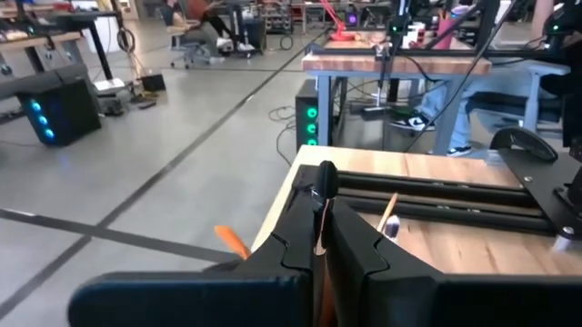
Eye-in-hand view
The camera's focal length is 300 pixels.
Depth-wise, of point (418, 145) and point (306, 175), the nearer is point (306, 175).
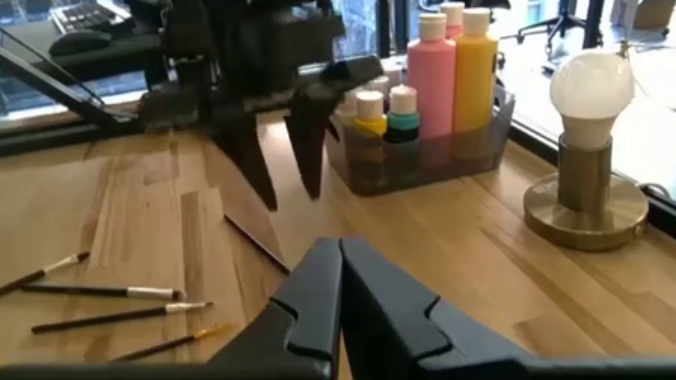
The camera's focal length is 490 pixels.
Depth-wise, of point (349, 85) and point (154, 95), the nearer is point (154, 95).
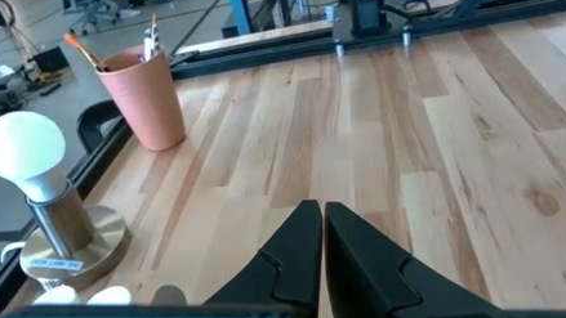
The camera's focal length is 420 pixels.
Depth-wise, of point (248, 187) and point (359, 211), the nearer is point (359, 211).
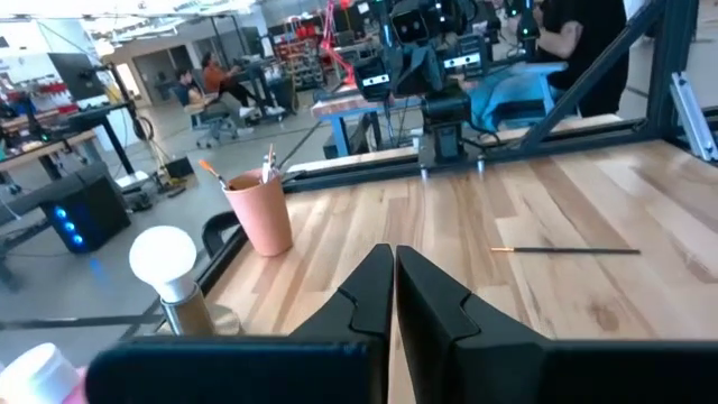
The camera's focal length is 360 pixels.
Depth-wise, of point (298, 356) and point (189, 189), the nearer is point (298, 356).
